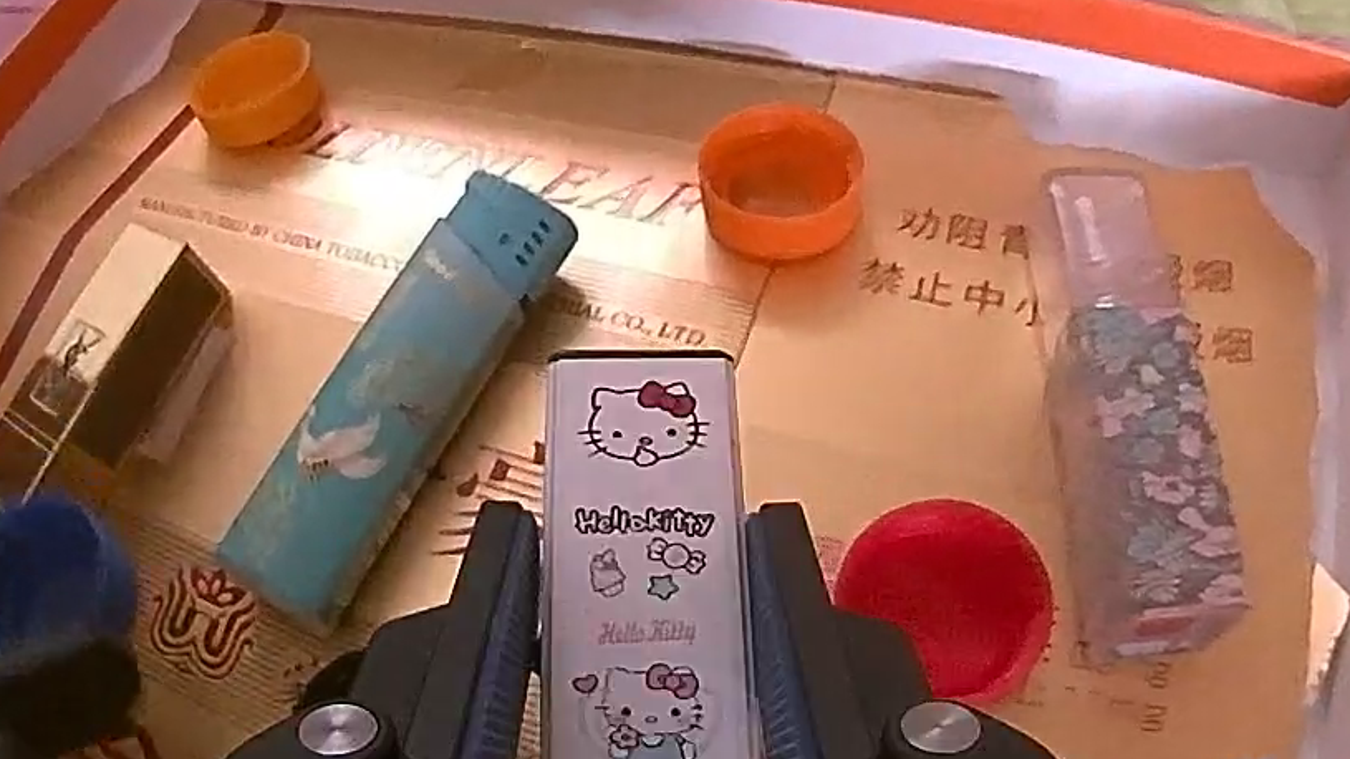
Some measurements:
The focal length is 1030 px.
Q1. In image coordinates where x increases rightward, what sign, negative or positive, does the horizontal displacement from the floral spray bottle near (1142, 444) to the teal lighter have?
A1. negative

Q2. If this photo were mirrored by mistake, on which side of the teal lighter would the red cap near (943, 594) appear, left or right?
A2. left

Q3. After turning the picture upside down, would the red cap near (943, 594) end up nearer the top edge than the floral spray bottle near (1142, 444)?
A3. yes

